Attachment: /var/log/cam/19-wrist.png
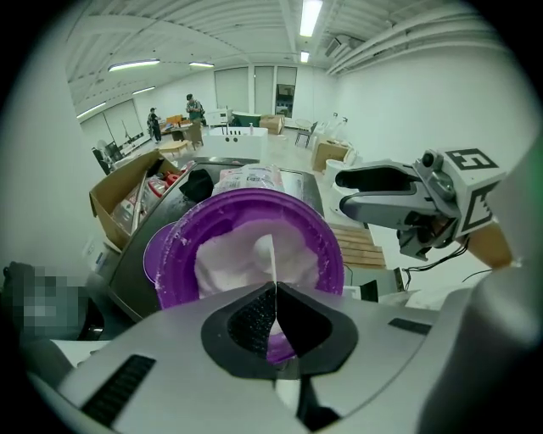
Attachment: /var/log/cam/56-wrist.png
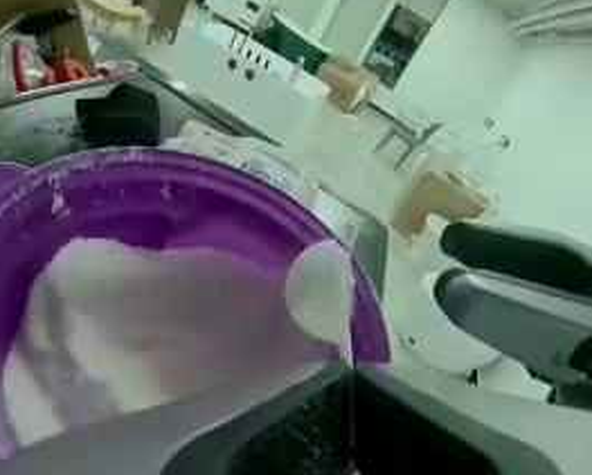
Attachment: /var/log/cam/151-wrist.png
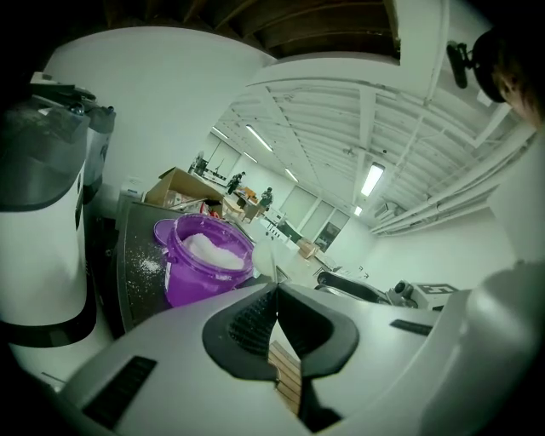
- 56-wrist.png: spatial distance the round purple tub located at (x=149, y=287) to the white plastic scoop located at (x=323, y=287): 9.6 centimeters
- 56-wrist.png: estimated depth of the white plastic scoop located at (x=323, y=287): 14.0 centimeters
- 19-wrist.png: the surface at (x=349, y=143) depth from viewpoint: 224.4 centimeters
